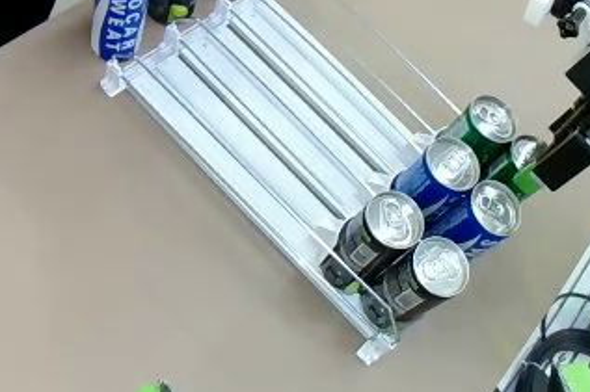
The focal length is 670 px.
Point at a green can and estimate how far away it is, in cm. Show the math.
Location: (484, 127)
Edges: (462, 111), (505, 152)
Size in the image = √((505 − 462)² + (152 − 111)²) = 59 px
Physical size ≈ 5.5 cm
Depth = focal length × physical size / size in the image = 670 × 5.5 / 59 = 62.5 cm
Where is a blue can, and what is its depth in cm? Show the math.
Location: (484, 220)
Edges: (460, 201), (498, 245)
Size in the image = √((498 − 460)² + (245 − 201)²) = 58 px
Physical size ≈ 5.0 cm
Depth = focal length × physical size / size in the image = 670 × 5.0 / 58 = 57.8 cm
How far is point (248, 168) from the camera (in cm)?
65.5
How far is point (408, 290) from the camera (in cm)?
54.7
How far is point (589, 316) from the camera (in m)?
0.92
